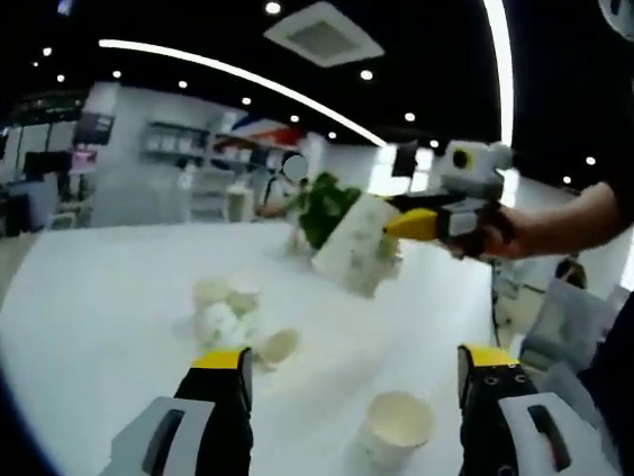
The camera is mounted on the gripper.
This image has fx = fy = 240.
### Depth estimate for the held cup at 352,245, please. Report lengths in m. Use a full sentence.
In camera coordinates, the held cup at 352,245 has a depth of 0.210 metres.

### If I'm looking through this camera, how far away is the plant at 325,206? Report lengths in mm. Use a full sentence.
The plant at 325,206 has a depth from the camera of 715 millimetres.

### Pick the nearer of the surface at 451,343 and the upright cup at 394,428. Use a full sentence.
Between the surface at 451,343 and the upright cup at 394,428, the one closer to the camera is the upright cup at 394,428.

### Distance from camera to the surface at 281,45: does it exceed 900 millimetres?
yes

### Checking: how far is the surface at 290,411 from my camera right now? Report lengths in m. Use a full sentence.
From where the picture was taken, the surface at 290,411 is about 0.247 metres away.

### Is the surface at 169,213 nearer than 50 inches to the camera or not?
yes

